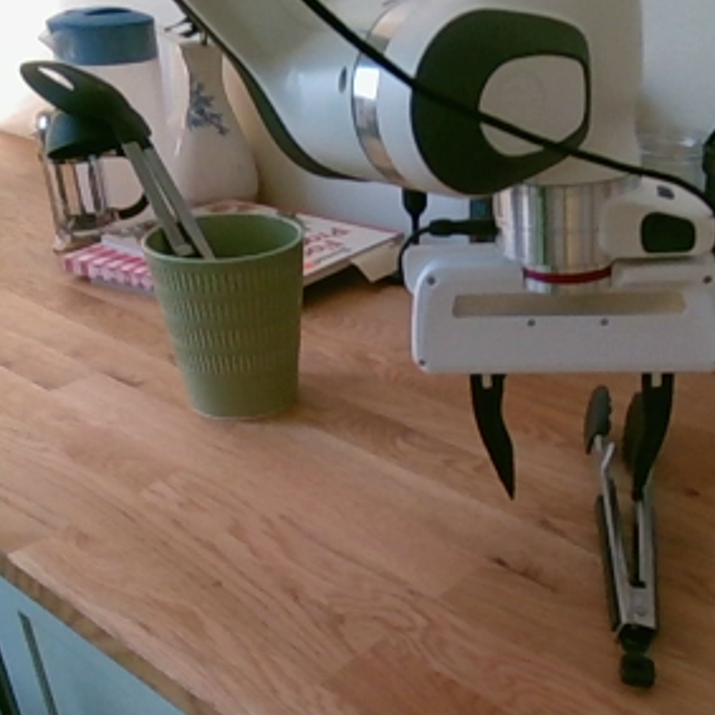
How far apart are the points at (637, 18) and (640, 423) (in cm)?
23.9
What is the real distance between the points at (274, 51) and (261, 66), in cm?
1.0
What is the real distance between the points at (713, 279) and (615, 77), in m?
0.128
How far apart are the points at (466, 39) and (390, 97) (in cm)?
4.4
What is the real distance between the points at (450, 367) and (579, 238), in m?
0.125
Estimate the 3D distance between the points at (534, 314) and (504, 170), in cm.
13.7
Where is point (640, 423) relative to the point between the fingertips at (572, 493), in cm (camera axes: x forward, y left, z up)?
-4.5, -3.9, 4.7
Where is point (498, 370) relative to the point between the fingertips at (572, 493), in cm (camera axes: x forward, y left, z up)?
-5.4, 5.3, 8.0
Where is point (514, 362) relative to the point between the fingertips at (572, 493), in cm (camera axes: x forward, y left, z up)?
-6.0, 4.3, 8.4
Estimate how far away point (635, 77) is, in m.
0.537
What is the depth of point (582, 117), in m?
0.503
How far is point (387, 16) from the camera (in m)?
0.483
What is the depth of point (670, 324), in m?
0.600
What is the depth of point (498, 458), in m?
0.670
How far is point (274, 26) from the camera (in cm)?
51.5
